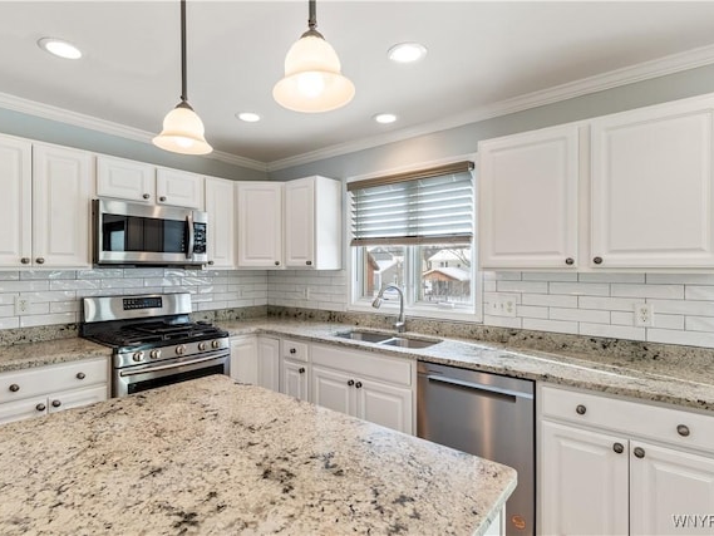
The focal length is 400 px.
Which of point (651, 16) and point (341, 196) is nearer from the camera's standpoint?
point (651, 16)

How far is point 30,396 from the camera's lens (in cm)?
206

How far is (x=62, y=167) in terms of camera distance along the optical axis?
7.88 feet

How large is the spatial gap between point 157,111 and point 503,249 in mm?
2415

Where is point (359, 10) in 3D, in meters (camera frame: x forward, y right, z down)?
(1.65, 0.01, -1.07)

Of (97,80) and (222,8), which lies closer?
(222,8)

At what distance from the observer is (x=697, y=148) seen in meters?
1.77

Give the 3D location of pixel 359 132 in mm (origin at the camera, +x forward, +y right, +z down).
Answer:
(3139, 17, -1066)

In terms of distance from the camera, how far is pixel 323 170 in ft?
11.9

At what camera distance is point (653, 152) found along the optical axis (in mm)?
1861

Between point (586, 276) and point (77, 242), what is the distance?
308 centimetres

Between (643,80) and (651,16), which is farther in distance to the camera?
(643,80)

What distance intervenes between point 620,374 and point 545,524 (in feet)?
2.56

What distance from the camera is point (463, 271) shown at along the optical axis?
291 centimetres

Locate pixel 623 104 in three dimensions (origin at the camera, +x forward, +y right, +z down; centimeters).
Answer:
(221, 144, -88)

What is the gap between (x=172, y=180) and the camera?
2970 millimetres

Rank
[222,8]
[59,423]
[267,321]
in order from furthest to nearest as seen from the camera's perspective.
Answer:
[267,321] → [222,8] → [59,423]

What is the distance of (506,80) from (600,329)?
4.90ft

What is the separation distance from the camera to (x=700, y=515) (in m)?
1.56

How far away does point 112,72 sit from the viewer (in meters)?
2.13

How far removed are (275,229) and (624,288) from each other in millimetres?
2538

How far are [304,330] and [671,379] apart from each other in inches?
86.2

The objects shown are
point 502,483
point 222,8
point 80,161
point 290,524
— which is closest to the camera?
point 290,524
